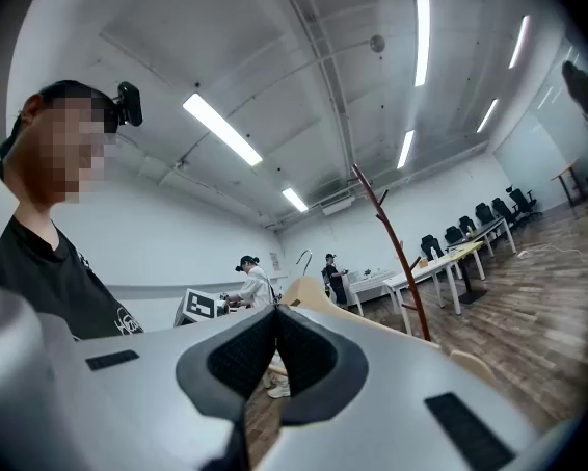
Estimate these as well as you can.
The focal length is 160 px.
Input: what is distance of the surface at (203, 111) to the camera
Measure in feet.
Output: 3.5 ft
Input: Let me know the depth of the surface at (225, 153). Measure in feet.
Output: 7.0 ft
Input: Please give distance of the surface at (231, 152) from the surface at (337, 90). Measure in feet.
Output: 6.2 ft
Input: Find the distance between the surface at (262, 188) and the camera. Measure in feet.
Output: 10.8 ft
